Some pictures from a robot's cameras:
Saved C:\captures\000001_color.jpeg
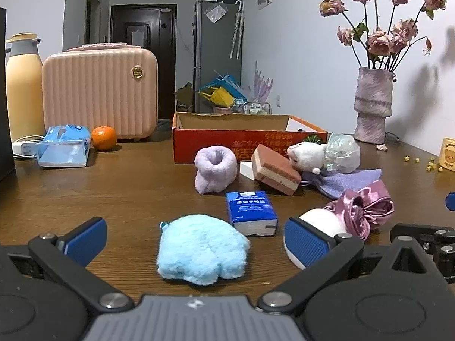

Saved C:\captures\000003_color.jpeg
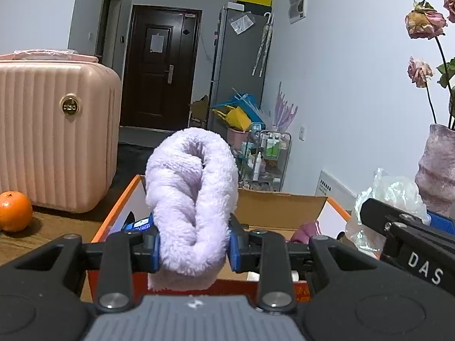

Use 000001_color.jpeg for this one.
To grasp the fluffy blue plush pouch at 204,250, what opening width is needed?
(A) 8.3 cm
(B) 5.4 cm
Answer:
A
